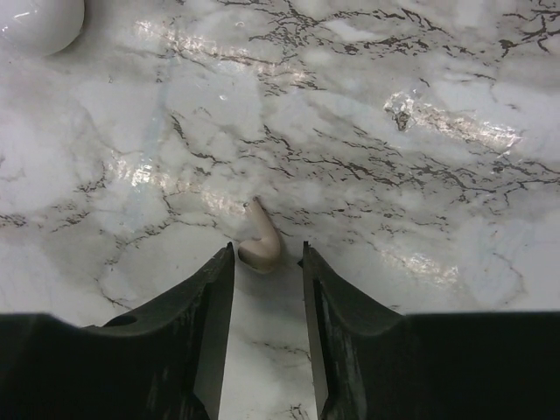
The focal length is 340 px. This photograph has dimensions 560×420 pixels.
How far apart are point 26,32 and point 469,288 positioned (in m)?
0.20

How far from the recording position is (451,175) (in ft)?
0.44

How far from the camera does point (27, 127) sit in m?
0.15

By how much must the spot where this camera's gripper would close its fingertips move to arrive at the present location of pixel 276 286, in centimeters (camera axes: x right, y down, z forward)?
(0.3, 1.5, 1.0)

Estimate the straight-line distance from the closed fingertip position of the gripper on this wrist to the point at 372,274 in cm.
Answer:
4.6

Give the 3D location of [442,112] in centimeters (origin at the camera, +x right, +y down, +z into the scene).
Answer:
(6.1, -3.8, 13.0)

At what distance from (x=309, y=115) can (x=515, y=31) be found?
0.255 feet

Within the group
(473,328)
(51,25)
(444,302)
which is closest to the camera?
(473,328)

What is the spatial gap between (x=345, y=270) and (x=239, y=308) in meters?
0.05

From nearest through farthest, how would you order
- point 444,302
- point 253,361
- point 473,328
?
1. point 473,328
2. point 444,302
3. point 253,361

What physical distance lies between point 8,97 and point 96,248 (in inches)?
3.06

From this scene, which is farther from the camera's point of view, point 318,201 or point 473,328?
point 318,201

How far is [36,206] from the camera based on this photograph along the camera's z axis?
166 millimetres

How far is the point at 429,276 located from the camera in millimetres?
147

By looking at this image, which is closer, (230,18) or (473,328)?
(473,328)

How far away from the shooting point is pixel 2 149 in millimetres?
160

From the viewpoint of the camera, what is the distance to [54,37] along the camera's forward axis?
12.8 cm

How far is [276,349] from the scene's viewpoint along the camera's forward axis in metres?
0.17

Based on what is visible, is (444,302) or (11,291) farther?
(11,291)

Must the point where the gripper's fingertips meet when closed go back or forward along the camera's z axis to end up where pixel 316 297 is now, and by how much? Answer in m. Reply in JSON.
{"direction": "back", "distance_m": 0.052}

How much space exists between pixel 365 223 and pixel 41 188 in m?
0.15

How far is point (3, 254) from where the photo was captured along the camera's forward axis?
176 millimetres

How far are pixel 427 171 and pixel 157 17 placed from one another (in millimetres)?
124

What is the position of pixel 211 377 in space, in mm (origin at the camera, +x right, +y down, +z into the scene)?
(-21, 49, 102)

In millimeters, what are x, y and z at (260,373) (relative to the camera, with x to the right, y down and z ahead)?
(-11, 82, 173)

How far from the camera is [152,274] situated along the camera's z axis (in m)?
0.17

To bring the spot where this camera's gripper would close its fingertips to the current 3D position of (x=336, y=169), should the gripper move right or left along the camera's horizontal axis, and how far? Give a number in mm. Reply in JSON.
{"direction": "right", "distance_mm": 28}
